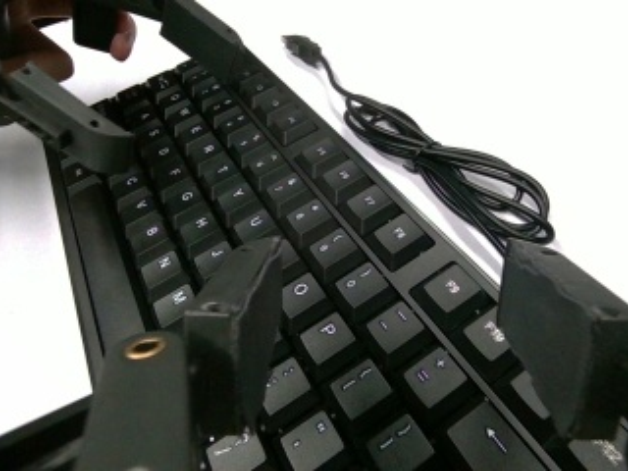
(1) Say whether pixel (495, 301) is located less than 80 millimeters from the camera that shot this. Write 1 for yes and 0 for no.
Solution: 0
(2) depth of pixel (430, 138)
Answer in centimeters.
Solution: 19.5
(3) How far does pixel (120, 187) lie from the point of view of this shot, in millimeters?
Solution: 204
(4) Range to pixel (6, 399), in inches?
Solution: 6.6
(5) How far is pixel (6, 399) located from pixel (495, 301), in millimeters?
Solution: 179
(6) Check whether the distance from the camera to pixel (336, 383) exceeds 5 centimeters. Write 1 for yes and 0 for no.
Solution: 1
